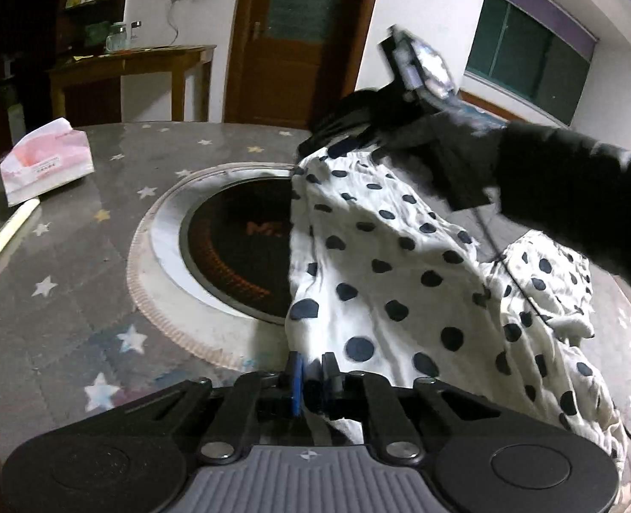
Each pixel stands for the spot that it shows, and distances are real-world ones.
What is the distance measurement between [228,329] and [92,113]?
2.551m

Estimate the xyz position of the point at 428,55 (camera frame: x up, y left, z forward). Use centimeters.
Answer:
(20.5, -11.4, 25.9)

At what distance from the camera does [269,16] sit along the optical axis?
1.767 metres

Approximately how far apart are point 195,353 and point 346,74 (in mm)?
2182

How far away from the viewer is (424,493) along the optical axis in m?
0.043

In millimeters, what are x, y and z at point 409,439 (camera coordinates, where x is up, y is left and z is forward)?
(-40, -21, 60)

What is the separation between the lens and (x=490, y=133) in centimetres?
23.4

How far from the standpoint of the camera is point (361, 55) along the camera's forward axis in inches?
70.90

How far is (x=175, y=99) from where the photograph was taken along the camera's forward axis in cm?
124.5

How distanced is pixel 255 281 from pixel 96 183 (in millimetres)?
265

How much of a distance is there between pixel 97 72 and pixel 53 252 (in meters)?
1.453

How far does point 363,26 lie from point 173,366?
7.260ft

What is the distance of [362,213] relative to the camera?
347 millimetres

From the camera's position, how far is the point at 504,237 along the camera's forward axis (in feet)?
1.311

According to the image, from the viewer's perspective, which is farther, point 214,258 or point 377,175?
point 377,175

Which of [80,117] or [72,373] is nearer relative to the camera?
[72,373]

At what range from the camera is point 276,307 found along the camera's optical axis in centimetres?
23.1

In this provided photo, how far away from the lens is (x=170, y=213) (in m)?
0.299

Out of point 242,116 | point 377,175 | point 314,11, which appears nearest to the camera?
point 377,175

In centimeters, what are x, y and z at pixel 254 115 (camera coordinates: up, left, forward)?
(107.1, 45.1, 220.7)

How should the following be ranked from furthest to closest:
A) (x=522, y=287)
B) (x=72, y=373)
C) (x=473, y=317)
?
(x=522, y=287) → (x=473, y=317) → (x=72, y=373)

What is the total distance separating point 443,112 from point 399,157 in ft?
0.215

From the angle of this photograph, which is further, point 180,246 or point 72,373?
point 180,246
